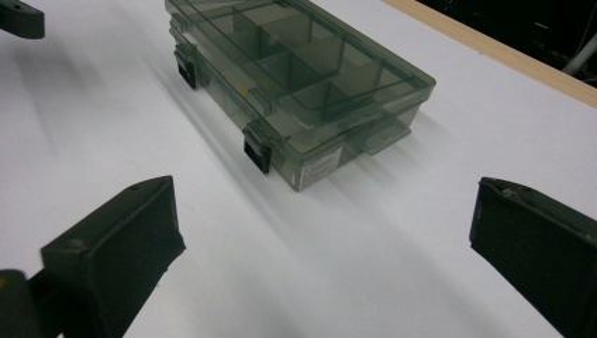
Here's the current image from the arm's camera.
If I'm looking through this camera, how far away is the spot at pixel <342, 116>, in cm? Round it. Approx. 18 centimetres
How far is the spot at pixel <372, 123> beyond the spot at pixel <279, 324> as seen from the camera, in cm? Round it. Approx. 4 centimetres
Which of the spot at pixel <220, 228> and the spot at pixel <513, 86> is at the greater distance from the camera? The spot at pixel <513, 86>
How far is the spot at pixel <406, 110> from me, looking through this camera, in cm? Round it. Approx. 23 centimetres
Say the depth of the spot at pixel <207, 116>. Answer in cm. Round it. Approx. 26 centimetres
I'd like to know the distance between the spot at pixel <207, 116> and the spot at pixel <513, 86>. Answer in cm. Round it. Approx. 31 centimetres
From the spot at pixel <342, 116>, how far is the spot at pixel <406, 110>, in cm? Round it. Approx. 7 centimetres
